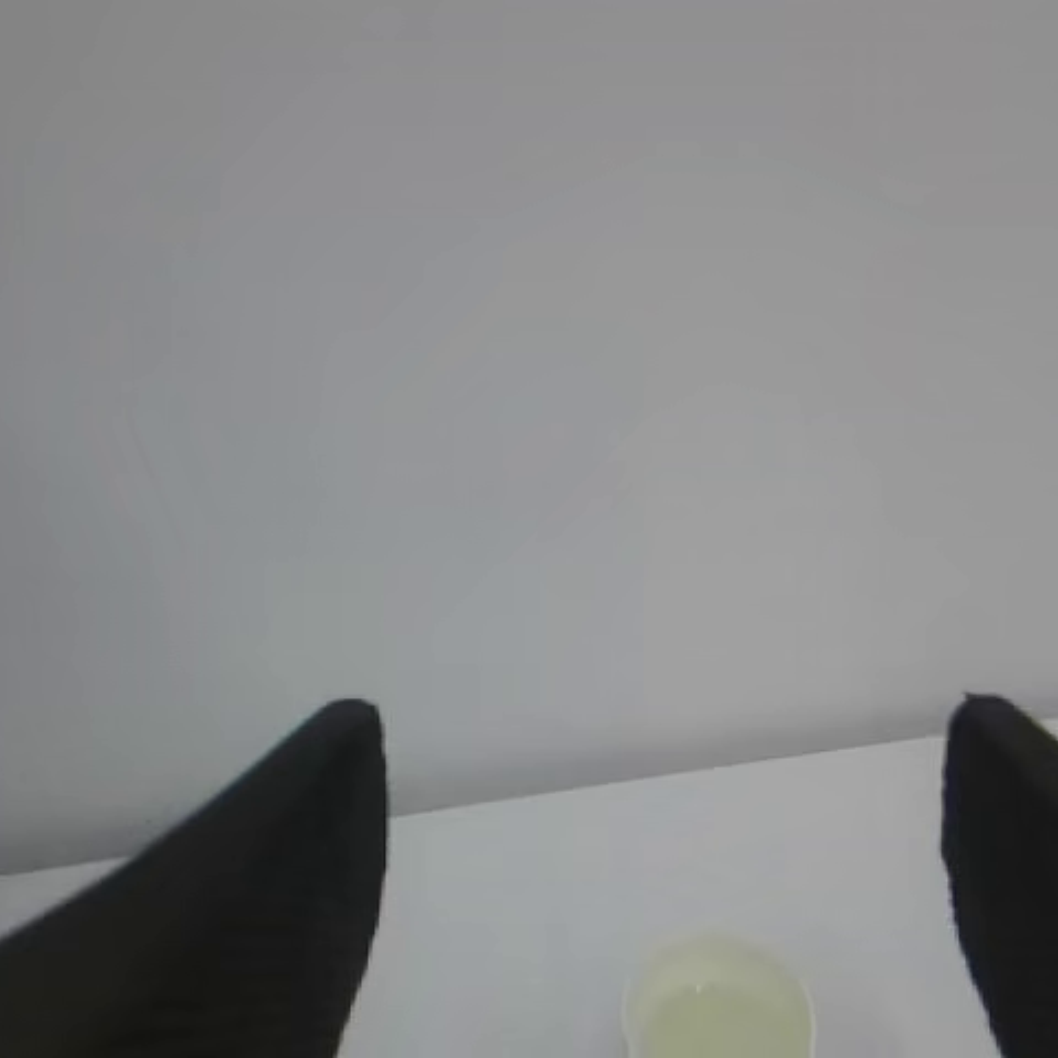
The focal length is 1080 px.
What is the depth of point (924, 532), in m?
0.59
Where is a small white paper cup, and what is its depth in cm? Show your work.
Position in the image: (715, 1019)
Endpoints: (629, 996), (807, 996)
Size in the image = 807 - 629 = 178 px
True size ~ 6.3 cm
Distance from the camera = focal length * true size / size in the image = 1080 * 6.3 / 178 = 38.2 cm
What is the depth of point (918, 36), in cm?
44.8
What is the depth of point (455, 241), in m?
0.47
